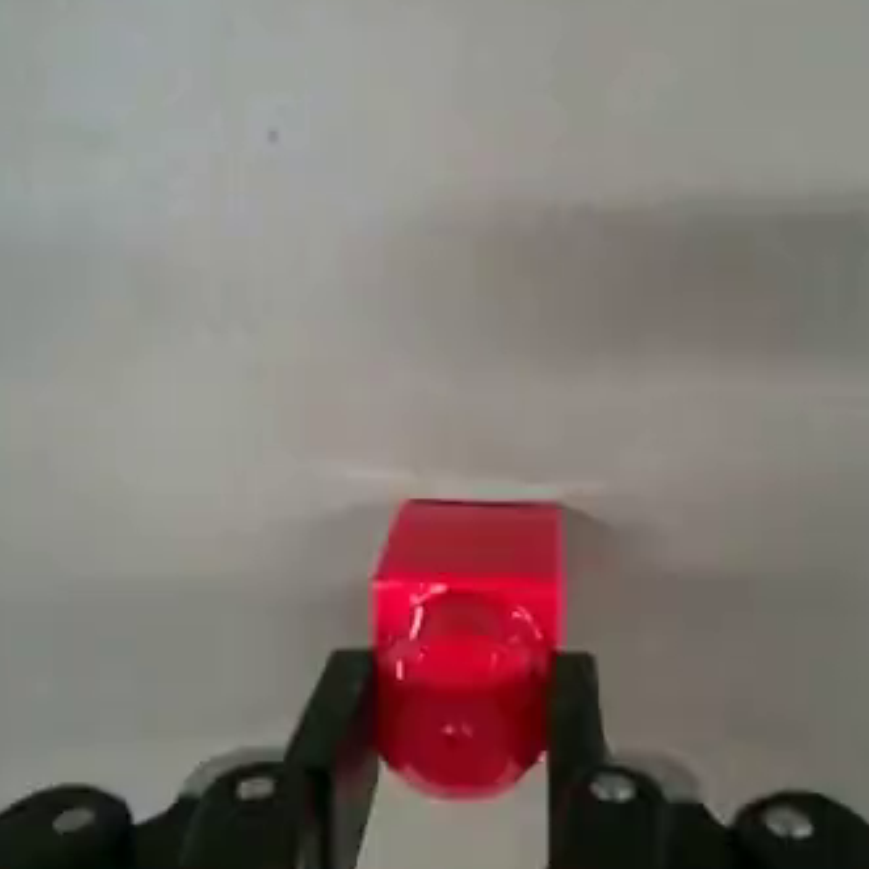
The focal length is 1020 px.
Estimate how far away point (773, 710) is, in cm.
19.7
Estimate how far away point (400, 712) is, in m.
0.142
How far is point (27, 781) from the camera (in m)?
0.206
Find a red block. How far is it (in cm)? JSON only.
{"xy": [466, 568], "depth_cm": 16.0}
